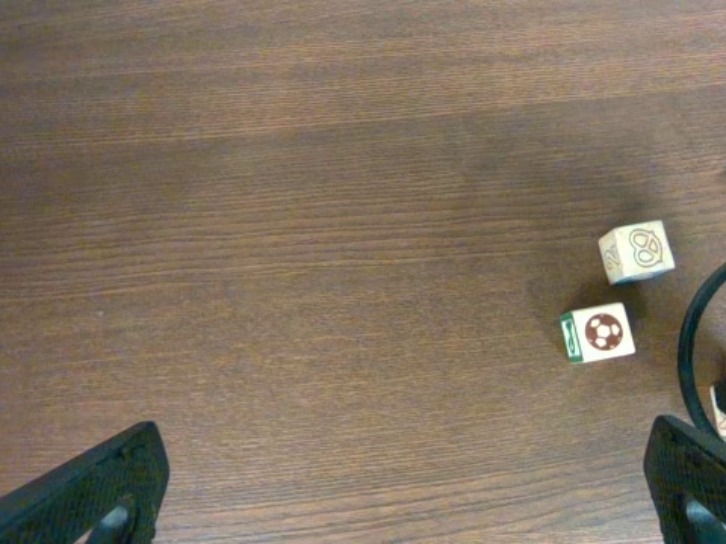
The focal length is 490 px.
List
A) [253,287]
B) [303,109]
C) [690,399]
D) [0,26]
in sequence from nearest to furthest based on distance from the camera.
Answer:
[690,399], [253,287], [303,109], [0,26]

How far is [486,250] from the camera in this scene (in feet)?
1.045

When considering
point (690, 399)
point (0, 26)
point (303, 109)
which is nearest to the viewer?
point (690, 399)

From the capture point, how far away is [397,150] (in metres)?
0.341

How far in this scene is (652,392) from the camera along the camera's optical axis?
11.26 inches

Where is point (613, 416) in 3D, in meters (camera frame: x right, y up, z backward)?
(0.153, -0.089, -0.287)

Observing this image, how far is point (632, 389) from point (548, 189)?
0.456ft

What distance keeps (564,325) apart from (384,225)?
0.433ft

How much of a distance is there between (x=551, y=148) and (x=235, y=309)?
0.239m

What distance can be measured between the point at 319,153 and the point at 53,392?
0.768ft

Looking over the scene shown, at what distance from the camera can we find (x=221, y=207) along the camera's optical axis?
348mm

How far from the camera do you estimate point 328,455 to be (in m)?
0.304

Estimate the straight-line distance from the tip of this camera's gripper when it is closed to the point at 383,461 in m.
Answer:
0.220

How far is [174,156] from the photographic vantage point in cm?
36.1

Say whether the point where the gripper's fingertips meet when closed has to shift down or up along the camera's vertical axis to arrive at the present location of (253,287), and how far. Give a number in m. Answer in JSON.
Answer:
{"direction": "up", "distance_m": 0.024}

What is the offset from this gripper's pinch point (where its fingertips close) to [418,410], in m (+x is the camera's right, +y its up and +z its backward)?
(0.026, -0.052, -0.208)

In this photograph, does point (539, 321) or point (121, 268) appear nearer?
point (539, 321)

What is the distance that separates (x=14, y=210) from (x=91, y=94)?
3.93 inches

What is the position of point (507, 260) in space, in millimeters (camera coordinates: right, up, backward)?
(95, 7, -315)

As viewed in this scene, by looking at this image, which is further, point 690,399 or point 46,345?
point 46,345

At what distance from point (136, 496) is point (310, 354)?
0.754 feet

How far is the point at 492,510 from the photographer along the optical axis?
0.936 ft

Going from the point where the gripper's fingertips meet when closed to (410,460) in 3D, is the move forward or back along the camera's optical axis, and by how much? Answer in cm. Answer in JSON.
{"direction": "forward", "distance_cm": 20.3}

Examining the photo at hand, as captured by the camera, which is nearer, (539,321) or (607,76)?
(539,321)

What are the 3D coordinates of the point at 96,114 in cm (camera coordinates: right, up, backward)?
(-19.4, 11.6, -37.7)

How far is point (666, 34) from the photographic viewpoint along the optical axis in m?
0.335

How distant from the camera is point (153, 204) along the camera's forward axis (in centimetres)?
35.5
